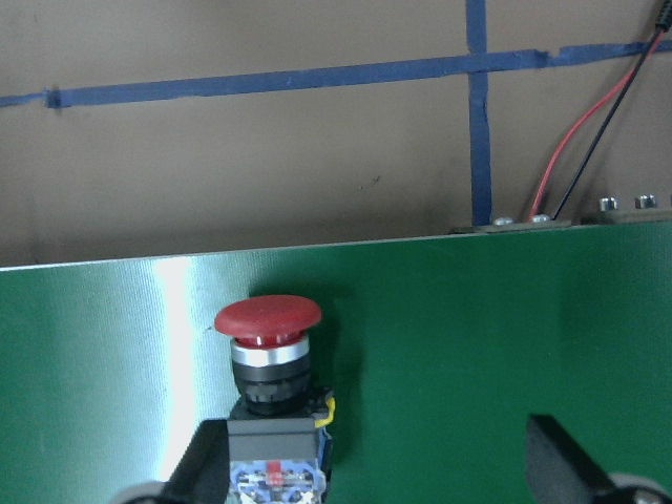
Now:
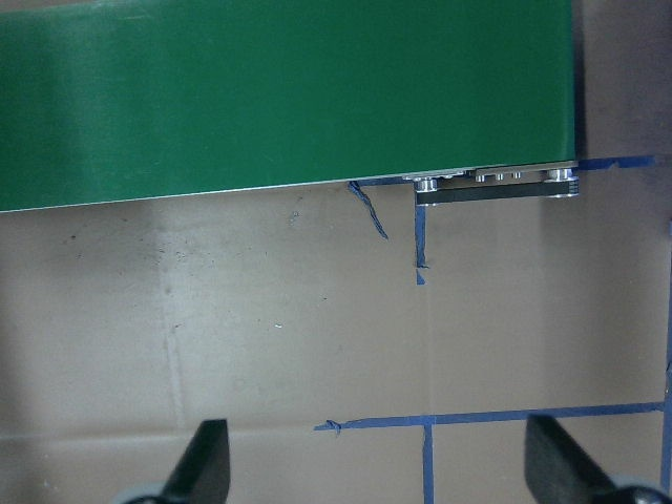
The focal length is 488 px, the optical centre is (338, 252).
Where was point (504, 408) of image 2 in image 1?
out of view
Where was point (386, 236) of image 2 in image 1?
out of view
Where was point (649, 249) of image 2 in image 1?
out of view
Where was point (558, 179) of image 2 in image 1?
out of view
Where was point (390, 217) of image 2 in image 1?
out of view
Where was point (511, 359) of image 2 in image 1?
out of view
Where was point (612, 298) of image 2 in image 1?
out of view
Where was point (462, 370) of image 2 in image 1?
out of view
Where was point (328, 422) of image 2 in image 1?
out of view
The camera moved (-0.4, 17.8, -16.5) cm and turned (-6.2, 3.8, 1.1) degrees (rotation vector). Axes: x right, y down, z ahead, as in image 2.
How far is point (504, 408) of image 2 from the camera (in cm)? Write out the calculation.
Match in image 1: out of view, so can't triangulate
Depth by eye ≈ 48.1 cm
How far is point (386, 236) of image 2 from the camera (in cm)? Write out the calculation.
Match in image 1: out of view, so can't triangulate
Depth by eye ≈ 45.9 cm
